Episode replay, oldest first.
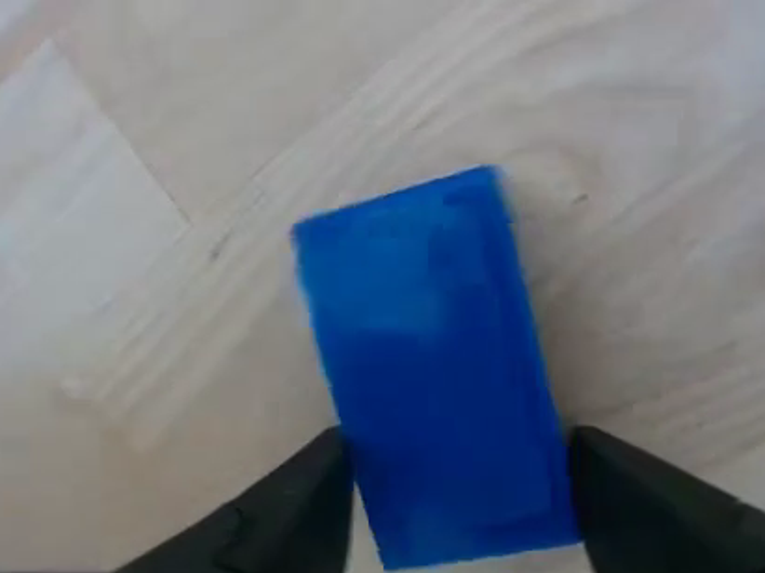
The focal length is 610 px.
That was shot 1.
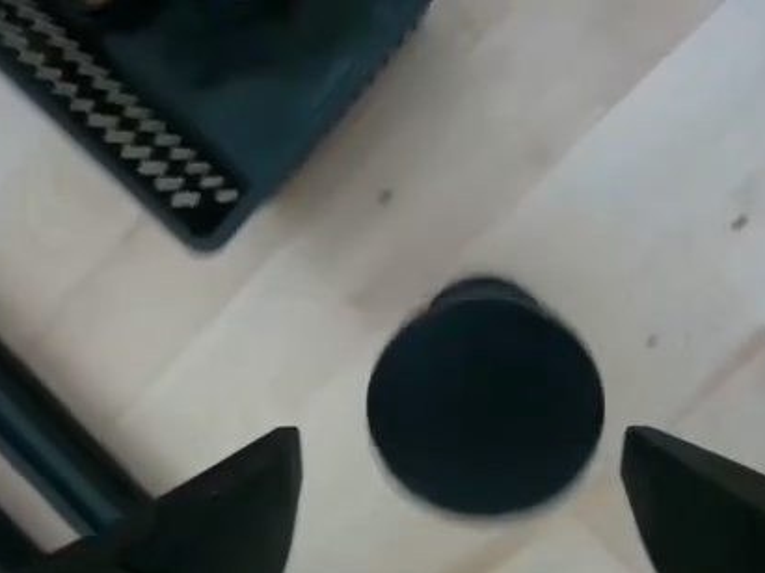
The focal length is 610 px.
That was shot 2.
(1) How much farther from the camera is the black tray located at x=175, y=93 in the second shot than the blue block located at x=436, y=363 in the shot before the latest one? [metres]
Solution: 0.112m.
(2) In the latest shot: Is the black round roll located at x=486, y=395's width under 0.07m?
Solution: Yes.
